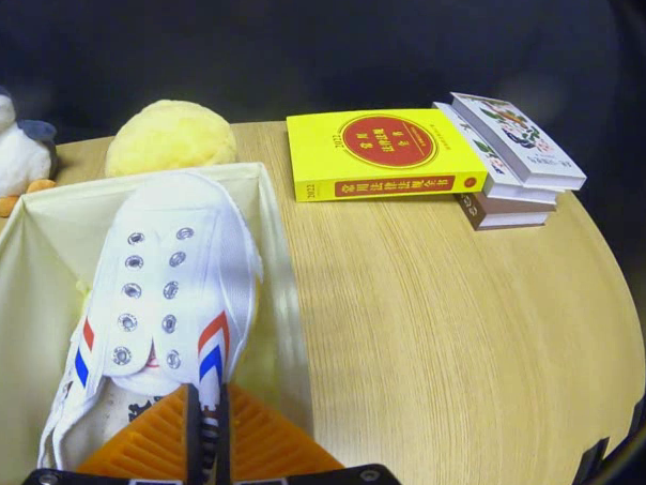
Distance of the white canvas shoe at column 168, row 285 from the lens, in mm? 146 mm
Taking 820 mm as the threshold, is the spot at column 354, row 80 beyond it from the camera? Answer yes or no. No
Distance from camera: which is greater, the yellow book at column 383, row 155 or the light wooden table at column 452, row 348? The yellow book
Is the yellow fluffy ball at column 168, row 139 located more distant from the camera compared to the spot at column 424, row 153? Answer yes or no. No
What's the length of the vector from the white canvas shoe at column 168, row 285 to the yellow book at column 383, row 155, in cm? 37 cm
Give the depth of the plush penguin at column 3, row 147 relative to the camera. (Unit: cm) 32 cm
